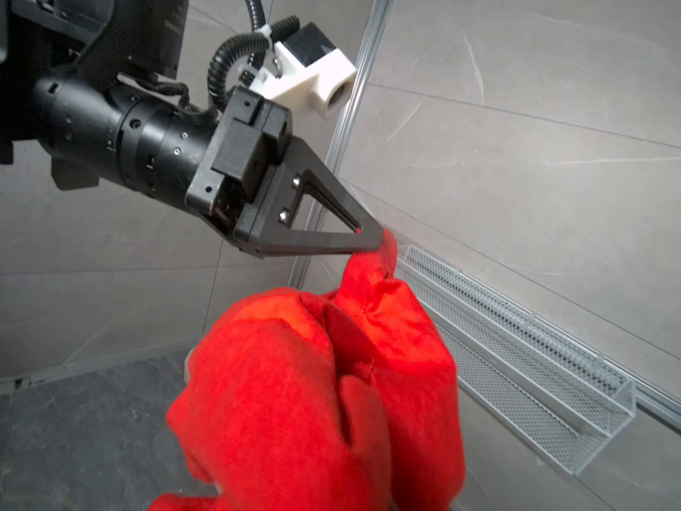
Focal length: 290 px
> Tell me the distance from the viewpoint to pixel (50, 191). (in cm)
50
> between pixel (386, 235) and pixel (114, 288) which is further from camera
pixel (114, 288)
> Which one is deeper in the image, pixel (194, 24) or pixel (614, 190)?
pixel (194, 24)
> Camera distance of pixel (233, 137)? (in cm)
14
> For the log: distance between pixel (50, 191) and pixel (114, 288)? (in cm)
22
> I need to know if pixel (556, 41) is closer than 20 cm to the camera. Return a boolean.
false
